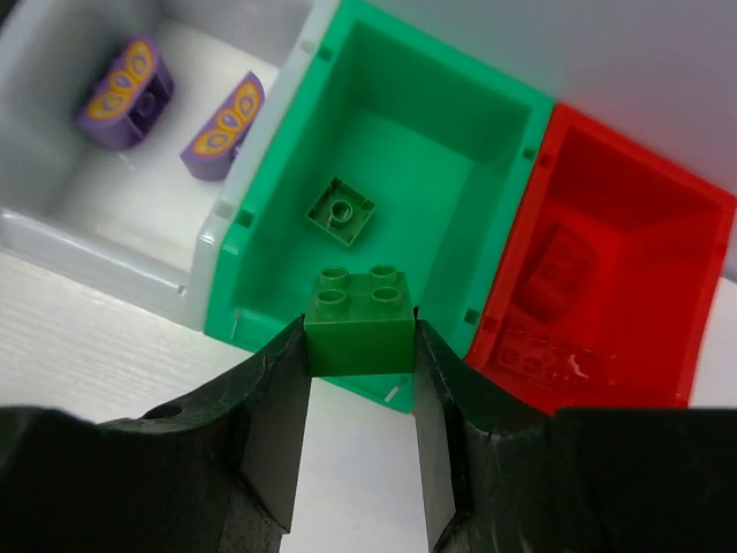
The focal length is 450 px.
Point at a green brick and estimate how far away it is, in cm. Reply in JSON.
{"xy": [359, 311], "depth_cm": 13.4}
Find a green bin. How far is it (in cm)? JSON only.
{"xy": [449, 104], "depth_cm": 25.7}
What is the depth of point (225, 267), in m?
0.20
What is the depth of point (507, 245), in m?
0.22
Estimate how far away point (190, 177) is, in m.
0.27
